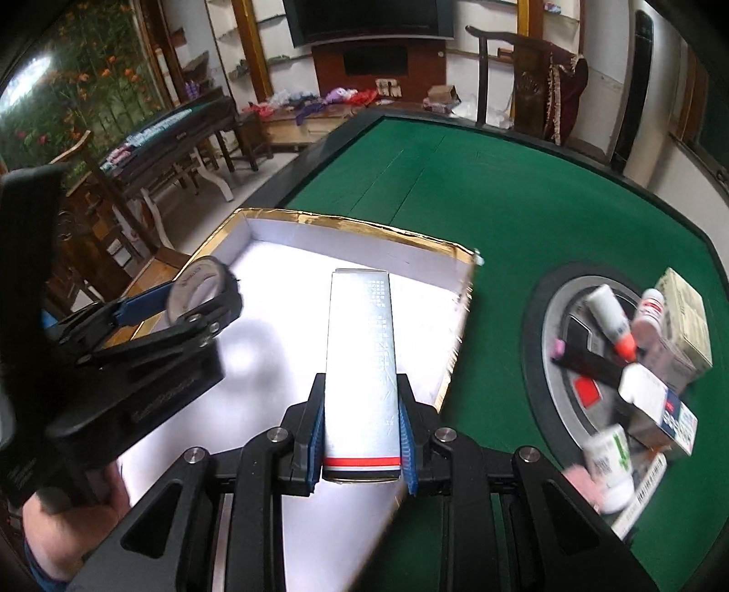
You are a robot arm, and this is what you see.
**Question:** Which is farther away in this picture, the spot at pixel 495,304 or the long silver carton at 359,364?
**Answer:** the spot at pixel 495,304

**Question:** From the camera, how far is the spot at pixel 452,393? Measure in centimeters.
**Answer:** about 17.6 cm

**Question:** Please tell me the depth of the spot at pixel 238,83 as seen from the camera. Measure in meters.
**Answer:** about 1.876 m

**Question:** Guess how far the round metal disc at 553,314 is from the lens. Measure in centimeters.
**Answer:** about 19.6 cm

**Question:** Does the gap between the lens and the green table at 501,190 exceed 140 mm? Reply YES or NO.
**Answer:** YES

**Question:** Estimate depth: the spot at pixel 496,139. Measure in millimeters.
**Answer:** about 383 mm

